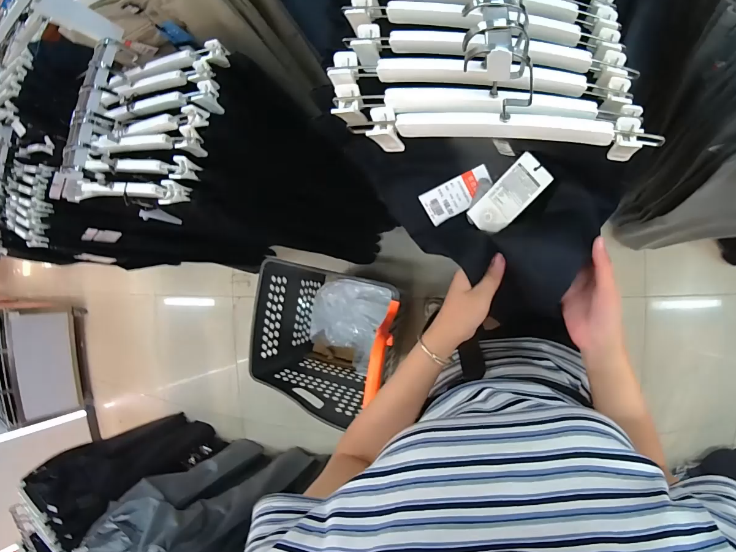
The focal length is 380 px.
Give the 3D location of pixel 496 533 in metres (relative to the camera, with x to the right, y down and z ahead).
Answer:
(0.071, 0.157, 0.180)

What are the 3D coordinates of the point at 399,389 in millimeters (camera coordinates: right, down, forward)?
(34, 128, 412)

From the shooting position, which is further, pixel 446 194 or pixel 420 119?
pixel 446 194

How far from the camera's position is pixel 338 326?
144.2 cm

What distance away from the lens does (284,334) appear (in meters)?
1.273

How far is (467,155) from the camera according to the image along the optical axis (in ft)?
1.296

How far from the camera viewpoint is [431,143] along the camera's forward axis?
15.07 inches

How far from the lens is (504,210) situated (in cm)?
40.9

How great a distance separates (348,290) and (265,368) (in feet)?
1.441

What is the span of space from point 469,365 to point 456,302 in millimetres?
115

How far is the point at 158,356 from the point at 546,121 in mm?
2396

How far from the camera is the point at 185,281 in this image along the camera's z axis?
6.159 feet

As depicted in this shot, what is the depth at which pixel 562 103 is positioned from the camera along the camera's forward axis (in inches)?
11.23

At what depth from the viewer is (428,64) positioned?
30.1cm

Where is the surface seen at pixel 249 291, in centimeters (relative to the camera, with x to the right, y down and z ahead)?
(-56.8, 7.3, 173.5)

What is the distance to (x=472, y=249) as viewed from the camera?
14.50 inches

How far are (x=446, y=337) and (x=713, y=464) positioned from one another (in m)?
1.740

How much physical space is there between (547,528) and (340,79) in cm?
40.4

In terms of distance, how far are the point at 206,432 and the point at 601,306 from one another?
2.072 meters

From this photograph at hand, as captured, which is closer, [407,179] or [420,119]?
[420,119]
